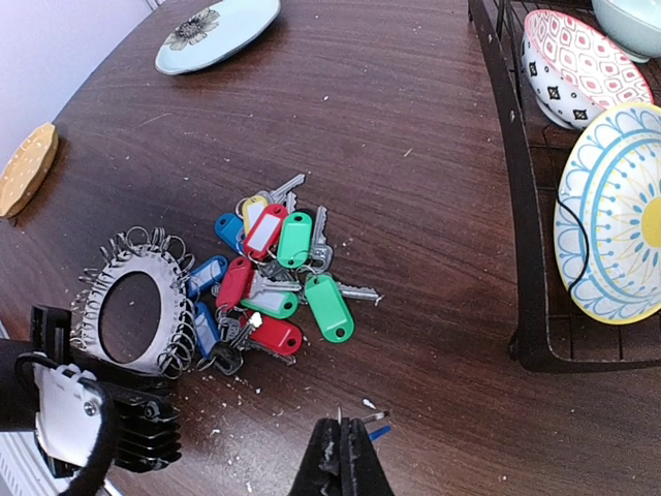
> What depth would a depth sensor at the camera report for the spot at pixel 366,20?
37.3 cm
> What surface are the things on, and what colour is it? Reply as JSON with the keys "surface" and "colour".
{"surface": "wooden table", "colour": "dark brown"}
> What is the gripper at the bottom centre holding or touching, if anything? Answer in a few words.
Possibly a key with a blue tag
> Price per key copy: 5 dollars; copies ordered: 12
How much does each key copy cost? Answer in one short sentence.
Each key copy costs 5 dollars.
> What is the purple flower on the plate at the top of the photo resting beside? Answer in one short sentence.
The flower on that plate is grey or black rather than purple, and it's a printed design, not a real flower.
